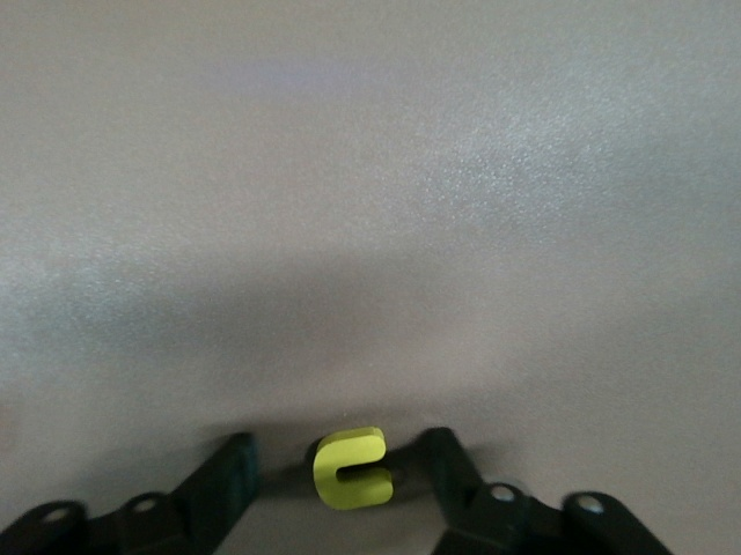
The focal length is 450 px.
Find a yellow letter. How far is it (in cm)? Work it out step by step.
Pixel: (364, 488)
Edges: (344, 431), (357, 507)
Apparent size = sqrt((357 - 344)**2 + (507 - 431)**2) = 77 px
True size ~ 2.4 cm
Distance = focal length * true size / apparent size = 450 * 2.4 / 77 = 14.0 cm
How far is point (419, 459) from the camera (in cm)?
15.0
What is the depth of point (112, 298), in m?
0.143
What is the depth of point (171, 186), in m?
0.141
